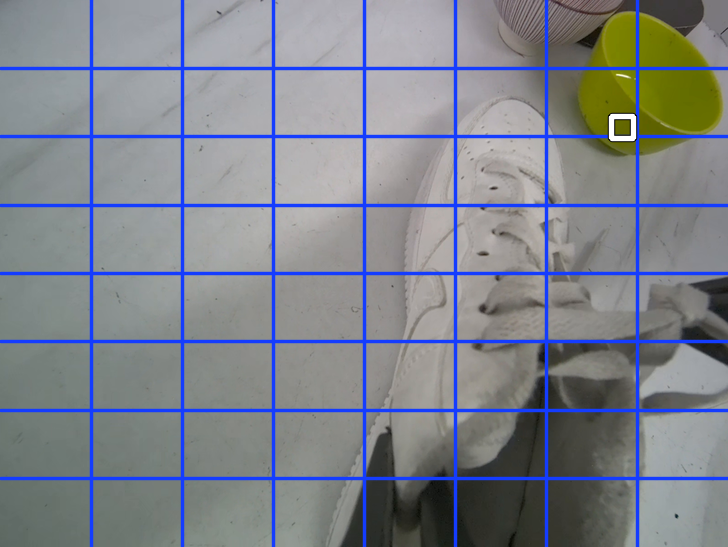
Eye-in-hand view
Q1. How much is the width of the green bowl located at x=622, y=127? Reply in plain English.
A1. Close to 0.106 m.

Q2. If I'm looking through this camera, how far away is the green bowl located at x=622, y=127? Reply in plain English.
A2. Looks like 0.237 m.

